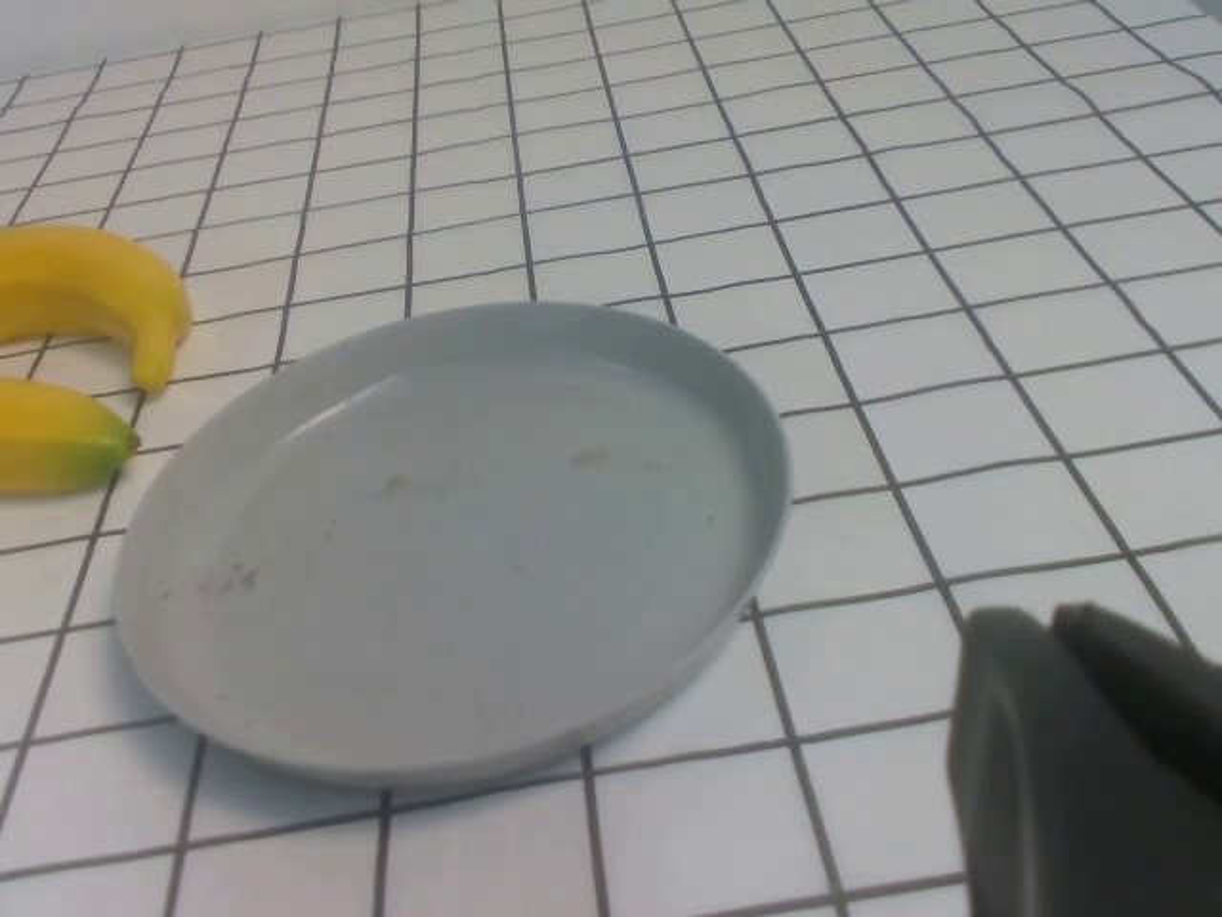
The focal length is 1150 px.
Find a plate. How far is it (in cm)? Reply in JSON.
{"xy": [464, 539], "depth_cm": 33.9}
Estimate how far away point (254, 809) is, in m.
0.281
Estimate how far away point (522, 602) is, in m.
0.317
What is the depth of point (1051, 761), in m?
0.085
